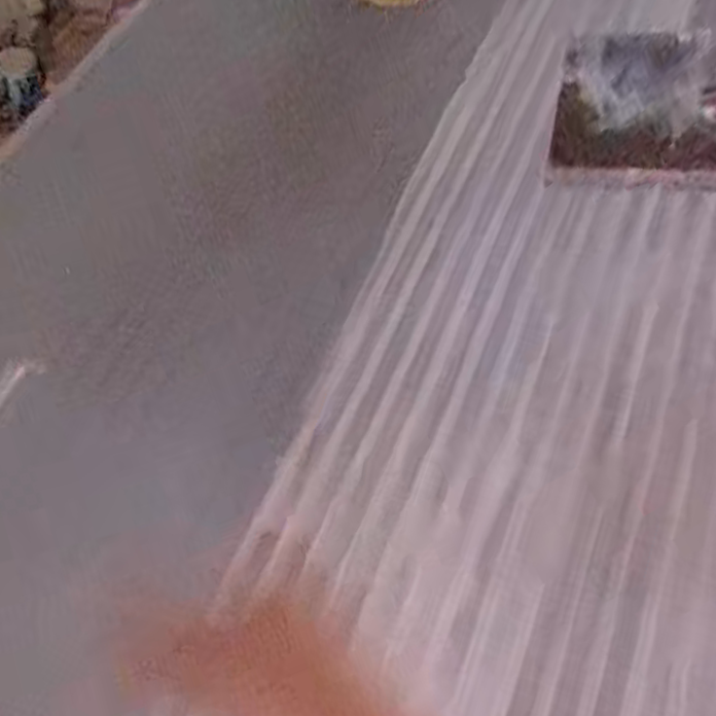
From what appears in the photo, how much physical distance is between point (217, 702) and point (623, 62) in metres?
0.454

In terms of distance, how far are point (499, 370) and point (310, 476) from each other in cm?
16.9

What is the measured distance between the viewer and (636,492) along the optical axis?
53.5cm

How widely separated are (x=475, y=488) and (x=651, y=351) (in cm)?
18.0

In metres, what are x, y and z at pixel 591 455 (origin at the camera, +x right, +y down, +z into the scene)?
(0.164, 0.070, 0.552)

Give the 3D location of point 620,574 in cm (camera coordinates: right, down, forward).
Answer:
(17.0, 14.1, 50.3)

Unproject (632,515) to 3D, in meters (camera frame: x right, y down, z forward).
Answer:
(0.184, 0.107, 0.525)

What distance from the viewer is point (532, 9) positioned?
86.4 centimetres

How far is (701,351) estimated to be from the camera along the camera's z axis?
0.600 metres

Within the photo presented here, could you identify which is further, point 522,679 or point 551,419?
point 551,419

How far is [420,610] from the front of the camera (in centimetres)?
48.5

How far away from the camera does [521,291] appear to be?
0.640 m

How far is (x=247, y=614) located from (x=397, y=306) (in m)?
0.275

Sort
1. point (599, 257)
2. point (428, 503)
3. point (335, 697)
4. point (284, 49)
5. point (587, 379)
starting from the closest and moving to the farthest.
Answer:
point (335, 697), point (428, 503), point (587, 379), point (599, 257), point (284, 49)

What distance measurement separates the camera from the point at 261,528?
1.679 ft

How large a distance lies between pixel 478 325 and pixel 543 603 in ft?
0.739

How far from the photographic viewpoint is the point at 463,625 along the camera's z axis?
480 mm

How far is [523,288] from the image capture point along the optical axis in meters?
0.641

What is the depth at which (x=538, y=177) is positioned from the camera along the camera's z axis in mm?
713

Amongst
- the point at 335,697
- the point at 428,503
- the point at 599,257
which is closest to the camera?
the point at 335,697

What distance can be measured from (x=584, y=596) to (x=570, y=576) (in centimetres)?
1.5

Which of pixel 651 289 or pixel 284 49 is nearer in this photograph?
pixel 651 289
